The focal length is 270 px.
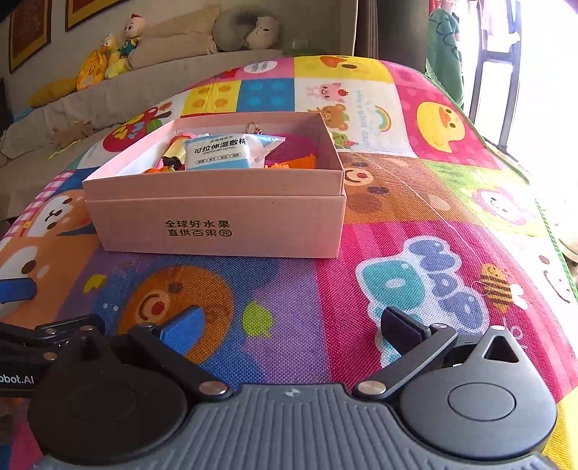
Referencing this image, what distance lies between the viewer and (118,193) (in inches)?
6.37

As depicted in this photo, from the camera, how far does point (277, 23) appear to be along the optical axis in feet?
3.098

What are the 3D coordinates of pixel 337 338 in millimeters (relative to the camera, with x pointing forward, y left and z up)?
(144, -25, -53)

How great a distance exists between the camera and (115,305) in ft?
0.507

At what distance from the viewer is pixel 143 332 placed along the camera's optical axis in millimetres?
80

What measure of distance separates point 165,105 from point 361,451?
55.0 cm

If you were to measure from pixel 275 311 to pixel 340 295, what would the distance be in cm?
4.3

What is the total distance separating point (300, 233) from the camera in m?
0.179

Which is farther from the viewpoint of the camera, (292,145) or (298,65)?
(298,65)

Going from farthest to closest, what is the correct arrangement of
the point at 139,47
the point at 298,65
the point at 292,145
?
the point at 139,47, the point at 298,65, the point at 292,145

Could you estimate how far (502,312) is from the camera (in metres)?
0.147

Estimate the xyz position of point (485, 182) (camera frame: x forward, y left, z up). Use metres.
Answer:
(0.347, -0.314, 0.102)

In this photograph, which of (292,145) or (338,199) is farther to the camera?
(292,145)

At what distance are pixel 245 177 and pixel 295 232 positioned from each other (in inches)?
1.93

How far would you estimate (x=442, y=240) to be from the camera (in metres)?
0.211

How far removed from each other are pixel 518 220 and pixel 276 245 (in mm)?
333

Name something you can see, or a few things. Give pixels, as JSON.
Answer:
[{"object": "bright window", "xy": [523, 72]}]

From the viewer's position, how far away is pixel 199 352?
0.442 feet
